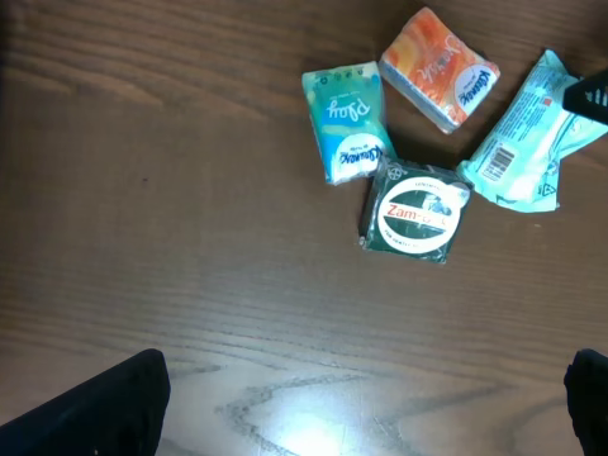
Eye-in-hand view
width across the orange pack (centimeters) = 7.3
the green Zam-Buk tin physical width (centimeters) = 6.5
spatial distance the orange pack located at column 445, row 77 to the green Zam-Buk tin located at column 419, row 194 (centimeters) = 8.5
